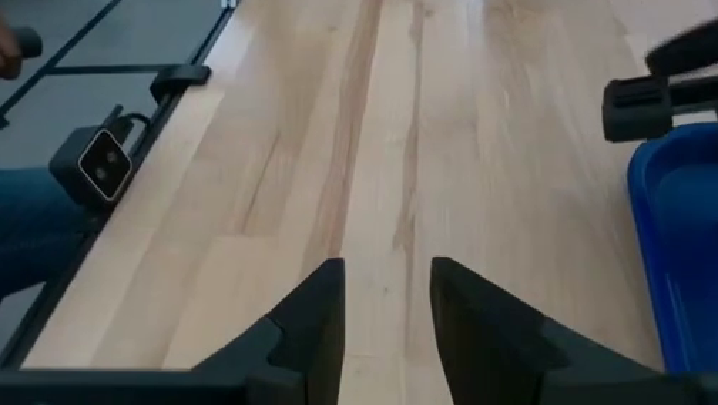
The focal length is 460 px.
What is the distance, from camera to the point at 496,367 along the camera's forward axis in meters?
0.072

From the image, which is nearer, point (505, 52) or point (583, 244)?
point (583, 244)

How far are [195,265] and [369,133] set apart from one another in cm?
16.6

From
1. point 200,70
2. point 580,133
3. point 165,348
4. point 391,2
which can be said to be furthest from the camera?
point 391,2

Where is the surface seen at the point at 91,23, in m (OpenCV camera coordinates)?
(-1.535, -1.027, 2.550)

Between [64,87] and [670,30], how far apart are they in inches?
93.88

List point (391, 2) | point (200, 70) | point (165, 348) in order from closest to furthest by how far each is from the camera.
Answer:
1. point (165, 348)
2. point (200, 70)
3. point (391, 2)

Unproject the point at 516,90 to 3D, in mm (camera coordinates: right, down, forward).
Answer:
(130, -93, 387)

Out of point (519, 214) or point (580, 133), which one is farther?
point (580, 133)

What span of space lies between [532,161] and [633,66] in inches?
5.88

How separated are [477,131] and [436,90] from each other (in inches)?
2.44

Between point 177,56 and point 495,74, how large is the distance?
1.106 ft

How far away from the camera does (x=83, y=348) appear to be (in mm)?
268

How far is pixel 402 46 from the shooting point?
44.7 centimetres

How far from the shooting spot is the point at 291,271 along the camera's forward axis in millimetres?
290

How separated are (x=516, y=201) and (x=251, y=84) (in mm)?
265

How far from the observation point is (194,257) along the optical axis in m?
0.305

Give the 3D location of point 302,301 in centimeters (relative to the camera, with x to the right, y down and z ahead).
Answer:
(-1.0, 1.7, 8.0)

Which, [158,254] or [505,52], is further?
[505,52]

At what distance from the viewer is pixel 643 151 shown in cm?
29.5

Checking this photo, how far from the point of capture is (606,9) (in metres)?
0.454

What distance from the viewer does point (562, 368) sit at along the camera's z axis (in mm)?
59

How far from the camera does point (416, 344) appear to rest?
253 millimetres
